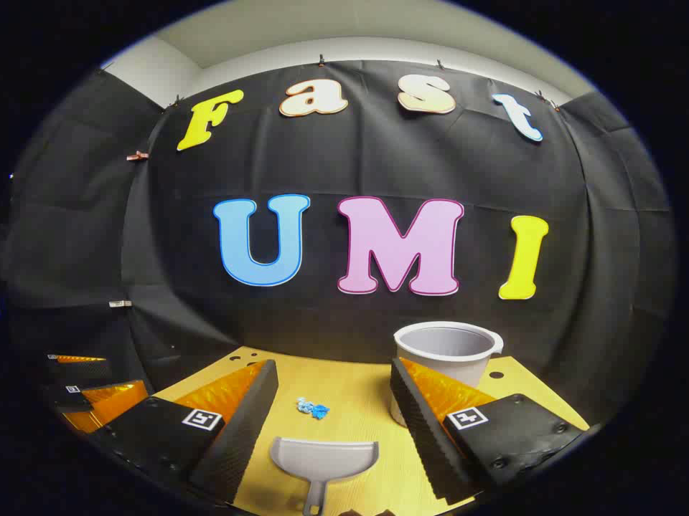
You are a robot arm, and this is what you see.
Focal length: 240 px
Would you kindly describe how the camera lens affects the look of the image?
Fisheye distortion with dark corners

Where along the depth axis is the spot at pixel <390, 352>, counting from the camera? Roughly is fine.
27 inches

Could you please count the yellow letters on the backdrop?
Two yellow letters

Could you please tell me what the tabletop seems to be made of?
Light-coloured wood

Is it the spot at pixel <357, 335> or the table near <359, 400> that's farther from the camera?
the spot at pixel <357, 335>

